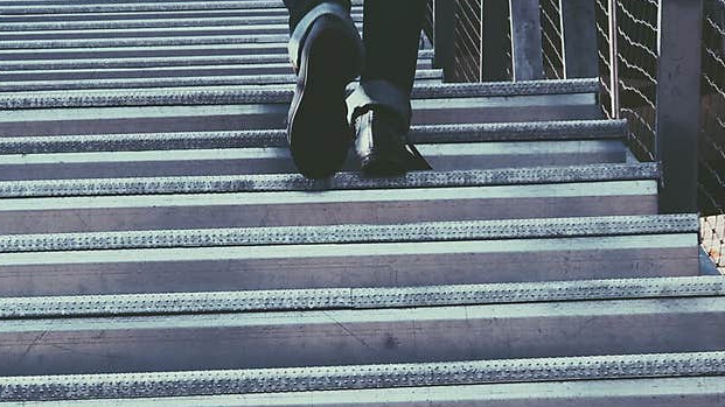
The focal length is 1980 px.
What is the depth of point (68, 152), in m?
3.853
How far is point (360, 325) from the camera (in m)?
3.127
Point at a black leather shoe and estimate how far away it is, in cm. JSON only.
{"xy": [323, 97], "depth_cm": 335.4}
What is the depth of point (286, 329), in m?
3.122
